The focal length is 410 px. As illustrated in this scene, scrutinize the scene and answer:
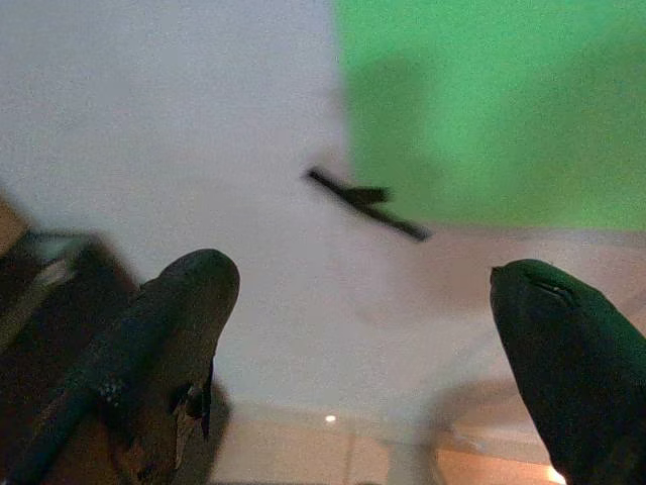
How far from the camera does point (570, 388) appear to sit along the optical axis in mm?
70

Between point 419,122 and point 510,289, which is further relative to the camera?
point 419,122

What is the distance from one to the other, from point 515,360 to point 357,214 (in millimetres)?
254

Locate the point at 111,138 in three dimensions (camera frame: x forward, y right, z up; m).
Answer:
(0.325, -0.170, 0.082)

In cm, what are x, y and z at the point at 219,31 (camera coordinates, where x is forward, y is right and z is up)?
(24.8, -6.4, 12.7)

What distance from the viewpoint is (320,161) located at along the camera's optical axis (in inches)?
12.05

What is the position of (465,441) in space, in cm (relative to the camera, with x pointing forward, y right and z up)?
(78.8, 27.0, -38.4)

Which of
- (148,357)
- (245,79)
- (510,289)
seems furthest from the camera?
(245,79)

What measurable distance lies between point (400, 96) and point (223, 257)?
202mm

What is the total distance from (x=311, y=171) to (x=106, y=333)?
0.259 metres

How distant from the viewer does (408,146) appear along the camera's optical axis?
0.285 m

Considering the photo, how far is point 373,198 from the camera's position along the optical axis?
12.57 inches

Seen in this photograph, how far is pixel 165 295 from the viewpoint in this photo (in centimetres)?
7.3

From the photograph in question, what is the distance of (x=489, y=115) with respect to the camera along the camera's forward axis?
0.261 m

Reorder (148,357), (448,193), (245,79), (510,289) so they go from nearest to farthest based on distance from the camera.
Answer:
1. (148,357)
2. (510,289)
3. (245,79)
4. (448,193)

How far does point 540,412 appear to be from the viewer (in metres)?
0.080

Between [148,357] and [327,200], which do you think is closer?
[148,357]

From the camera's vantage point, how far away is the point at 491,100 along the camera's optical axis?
0.831 feet

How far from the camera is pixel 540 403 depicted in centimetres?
8.0

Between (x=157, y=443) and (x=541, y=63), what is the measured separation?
0.863 ft

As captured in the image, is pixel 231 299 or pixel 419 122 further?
pixel 419 122

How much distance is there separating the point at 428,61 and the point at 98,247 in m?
0.381

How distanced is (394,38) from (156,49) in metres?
0.151
